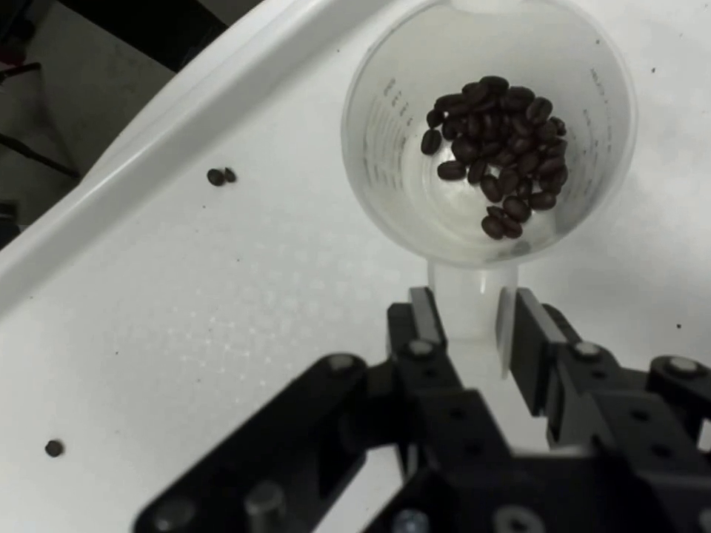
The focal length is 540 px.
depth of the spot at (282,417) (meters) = 0.104
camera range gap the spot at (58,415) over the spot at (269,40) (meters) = 0.062
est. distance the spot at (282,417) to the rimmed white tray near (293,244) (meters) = 0.171
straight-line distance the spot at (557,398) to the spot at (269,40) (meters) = 0.204
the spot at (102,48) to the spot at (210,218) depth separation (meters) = 0.981
